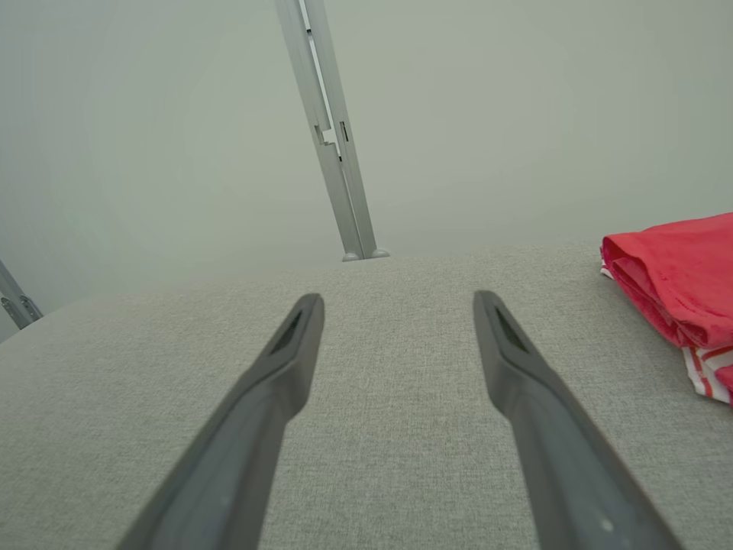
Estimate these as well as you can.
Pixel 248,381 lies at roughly 0.080 m from the camera.
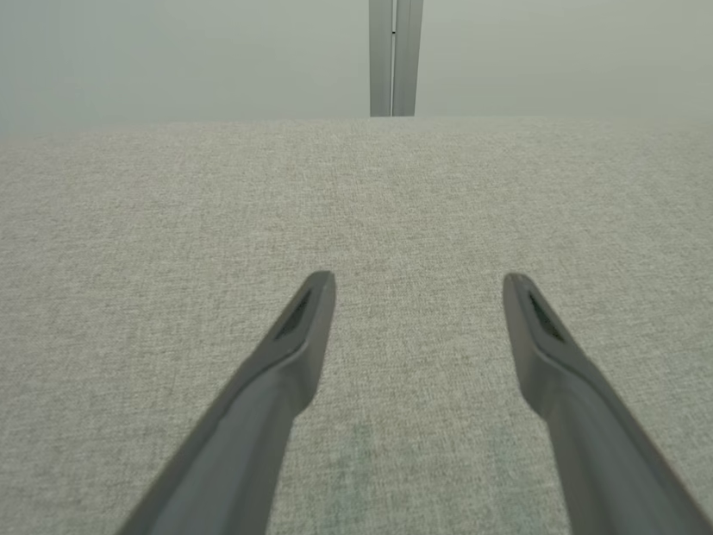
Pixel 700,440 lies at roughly 0.132 m from the camera.
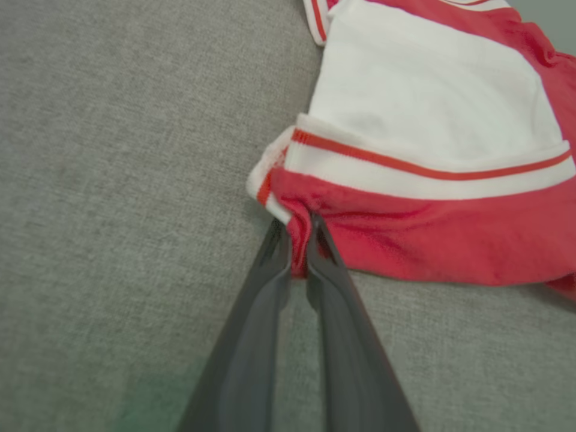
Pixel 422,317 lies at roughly 0.107 m from the camera.
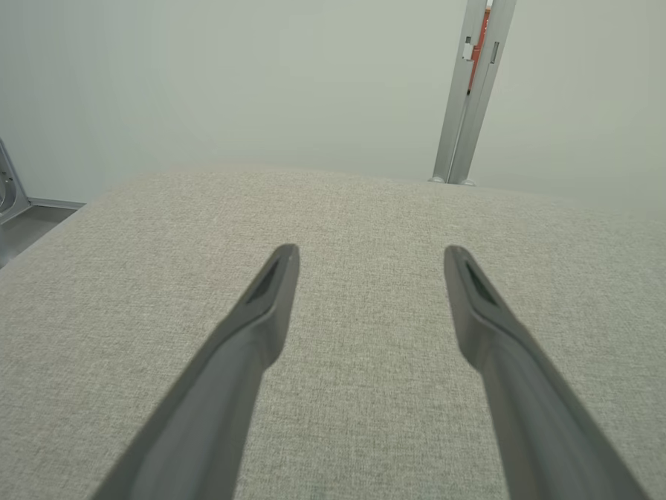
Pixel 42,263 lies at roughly 0.301 m from the camera.
